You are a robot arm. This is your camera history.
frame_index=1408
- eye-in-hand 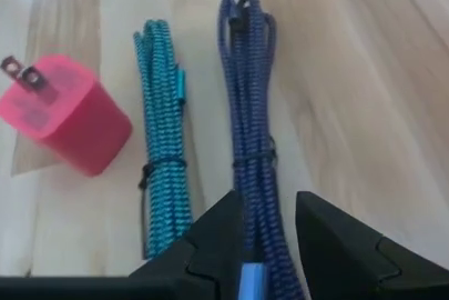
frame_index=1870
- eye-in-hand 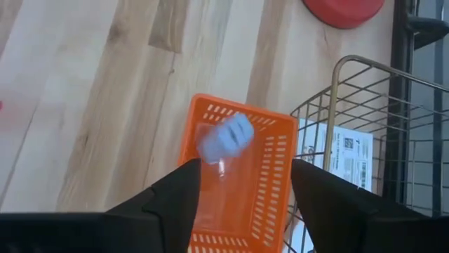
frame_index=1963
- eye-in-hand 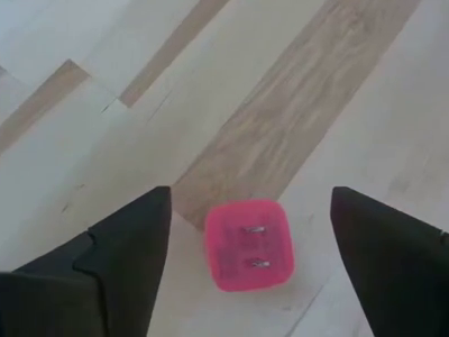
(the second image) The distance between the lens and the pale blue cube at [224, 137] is 22.3 cm.
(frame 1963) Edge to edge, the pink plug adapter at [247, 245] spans 3.4 cm.
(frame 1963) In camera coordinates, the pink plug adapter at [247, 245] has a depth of 14.3 cm.
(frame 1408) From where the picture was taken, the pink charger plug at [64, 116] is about 13.1 cm away.
